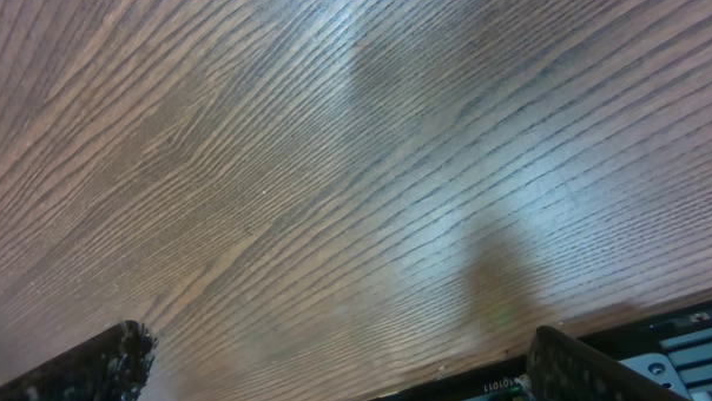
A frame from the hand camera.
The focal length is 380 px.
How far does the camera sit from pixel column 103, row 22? 227 mm
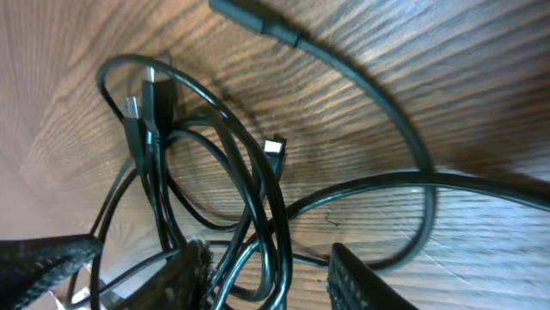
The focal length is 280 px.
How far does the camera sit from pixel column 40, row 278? 153 mm
